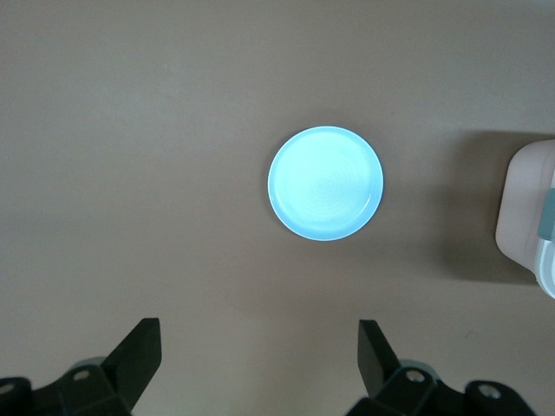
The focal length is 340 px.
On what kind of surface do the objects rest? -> The objects rest on a plain, smooth, greyish-beige surface.
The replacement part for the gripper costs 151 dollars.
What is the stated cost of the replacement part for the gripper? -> 151 dollars.
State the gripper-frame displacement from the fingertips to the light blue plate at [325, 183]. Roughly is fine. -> 0.08 metres to the right, 0.07 metres up and 0.40 metres forward.
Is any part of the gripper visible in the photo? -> Yes, two black gripper fingers are visible along the bottom edge.
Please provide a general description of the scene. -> A round, light blue, plate-like object lies on a plain greyish-beige surface. A white container with light blue parts is partly visible at the right edge, casting a shadow to its left. Two black gripper fingers extend into view from the bottom.
